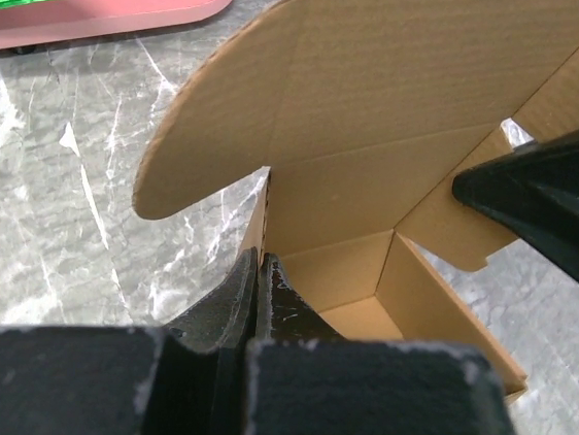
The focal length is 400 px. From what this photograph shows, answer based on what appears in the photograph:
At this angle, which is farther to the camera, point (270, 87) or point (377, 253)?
point (377, 253)

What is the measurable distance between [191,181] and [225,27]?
0.998ft

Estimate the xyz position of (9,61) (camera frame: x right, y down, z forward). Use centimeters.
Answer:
(-20.5, -11.4, 28.6)

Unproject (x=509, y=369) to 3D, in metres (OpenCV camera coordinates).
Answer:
(0.104, 0.072, 0.193)

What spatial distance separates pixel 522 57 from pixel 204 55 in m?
0.28

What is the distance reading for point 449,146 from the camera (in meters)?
0.16

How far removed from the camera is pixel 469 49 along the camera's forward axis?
0.373 feet

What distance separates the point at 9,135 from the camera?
261 millimetres

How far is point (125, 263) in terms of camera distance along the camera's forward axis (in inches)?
9.76

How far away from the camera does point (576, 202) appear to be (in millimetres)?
145

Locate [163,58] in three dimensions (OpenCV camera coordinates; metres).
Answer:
(-0.105, -0.132, 0.330)

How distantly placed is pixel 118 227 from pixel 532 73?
0.23 meters

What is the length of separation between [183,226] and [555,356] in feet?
0.98

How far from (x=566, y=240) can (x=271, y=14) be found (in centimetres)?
14.2

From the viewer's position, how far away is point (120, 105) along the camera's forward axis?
0.976 ft

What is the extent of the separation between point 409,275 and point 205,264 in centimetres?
12.8

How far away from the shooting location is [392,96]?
0.394 ft

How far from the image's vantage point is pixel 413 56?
0.354ft

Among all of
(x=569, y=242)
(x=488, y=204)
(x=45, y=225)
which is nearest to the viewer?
(x=569, y=242)

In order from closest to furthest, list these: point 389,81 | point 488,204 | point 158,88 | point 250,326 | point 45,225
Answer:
point 250,326 < point 389,81 < point 488,204 < point 45,225 < point 158,88

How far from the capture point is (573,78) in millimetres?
135

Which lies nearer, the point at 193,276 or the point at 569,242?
the point at 569,242

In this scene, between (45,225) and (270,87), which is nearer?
(270,87)
